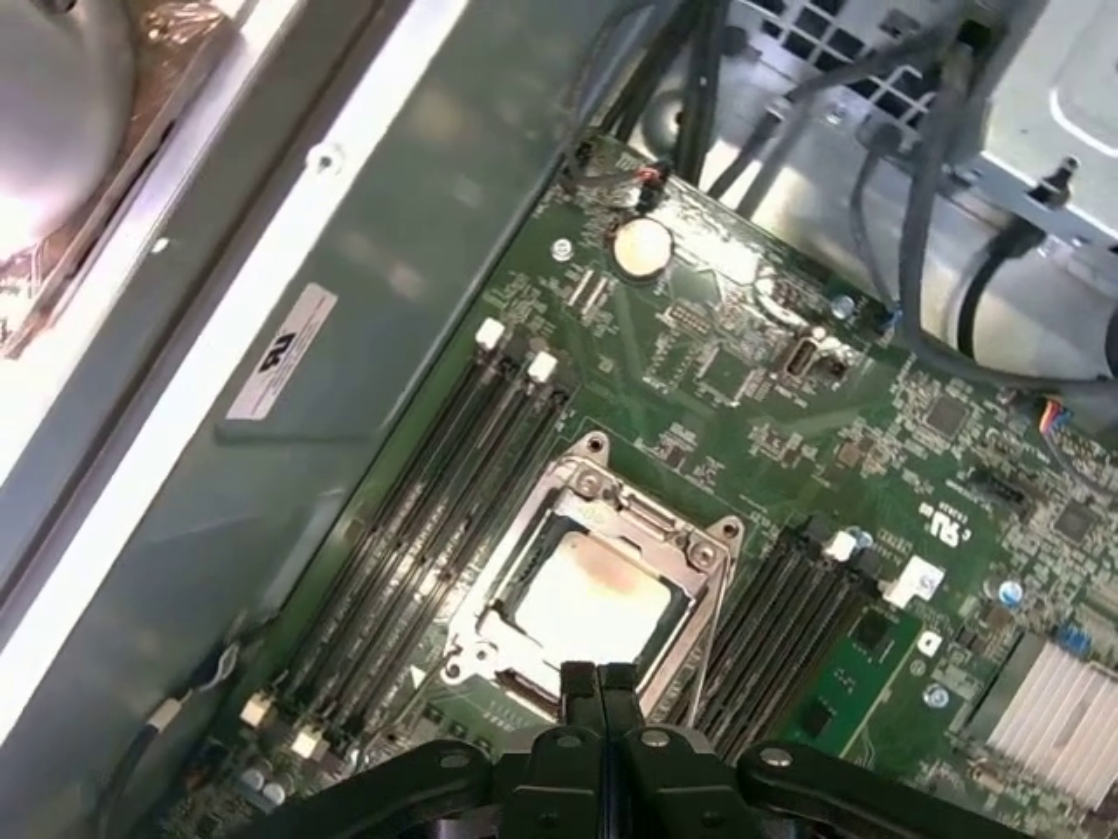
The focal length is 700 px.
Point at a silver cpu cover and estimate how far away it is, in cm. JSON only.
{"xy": [596, 575], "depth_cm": 23.5}
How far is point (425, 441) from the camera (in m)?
0.242
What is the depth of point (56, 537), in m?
0.096
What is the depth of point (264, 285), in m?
0.097
